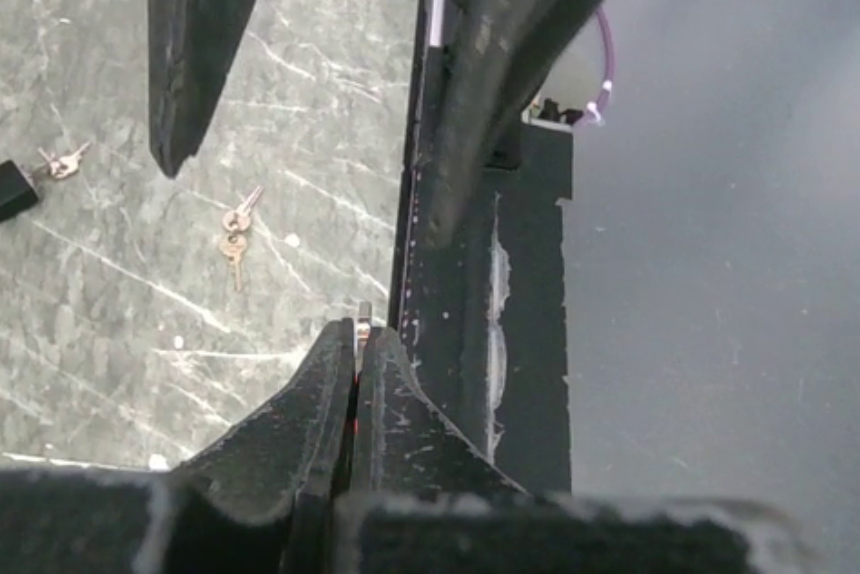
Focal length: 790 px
| the key located at <233, 246> lateral displacement from the jaws | Left by 11.2 cm. |
| the key located at <233, 246> offset from the jaw tips along pointing direction | 26.5 cm. |
